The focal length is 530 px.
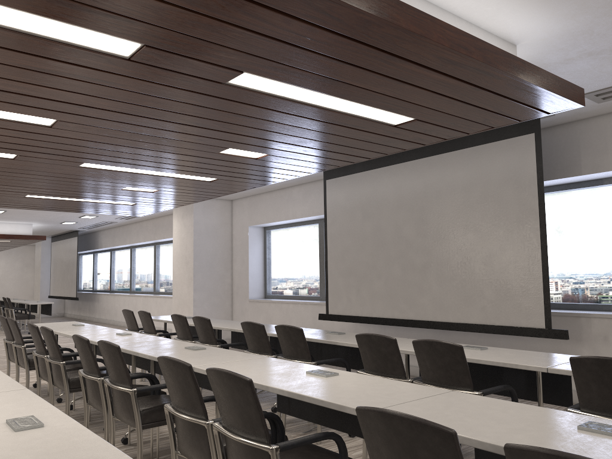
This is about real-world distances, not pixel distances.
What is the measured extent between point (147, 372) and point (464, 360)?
5666 mm

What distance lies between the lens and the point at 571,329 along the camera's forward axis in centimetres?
553

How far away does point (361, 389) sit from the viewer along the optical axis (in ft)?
8.48

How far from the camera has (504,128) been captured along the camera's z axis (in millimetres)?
5536

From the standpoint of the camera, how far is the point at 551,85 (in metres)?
3.32

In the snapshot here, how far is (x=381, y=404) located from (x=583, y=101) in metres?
2.62

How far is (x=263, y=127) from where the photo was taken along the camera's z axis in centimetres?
401

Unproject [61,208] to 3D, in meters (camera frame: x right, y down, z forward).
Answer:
(-3.85, -0.33, 8.35)

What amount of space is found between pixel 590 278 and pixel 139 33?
17.5 feet

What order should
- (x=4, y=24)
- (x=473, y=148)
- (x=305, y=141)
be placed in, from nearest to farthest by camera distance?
(x=4, y=24) < (x=305, y=141) < (x=473, y=148)

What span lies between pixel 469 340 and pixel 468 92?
3.98 meters

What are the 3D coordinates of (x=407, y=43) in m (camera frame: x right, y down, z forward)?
(0.50, -0.91, 2.60)

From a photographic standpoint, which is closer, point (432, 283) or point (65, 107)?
point (65, 107)

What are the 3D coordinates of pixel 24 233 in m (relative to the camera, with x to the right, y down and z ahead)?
(-7.79, 0.10, 14.69)

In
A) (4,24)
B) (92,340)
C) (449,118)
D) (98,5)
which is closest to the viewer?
(98,5)

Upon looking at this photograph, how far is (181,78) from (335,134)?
1.58 meters

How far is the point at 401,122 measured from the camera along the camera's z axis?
156 inches

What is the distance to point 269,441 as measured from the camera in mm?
2212

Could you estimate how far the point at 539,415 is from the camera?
2.06m

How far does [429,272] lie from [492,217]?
1.02m

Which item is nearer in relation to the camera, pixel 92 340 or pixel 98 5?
pixel 98 5

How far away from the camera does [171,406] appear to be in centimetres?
288

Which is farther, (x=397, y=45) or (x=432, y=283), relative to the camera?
(x=432, y=283)
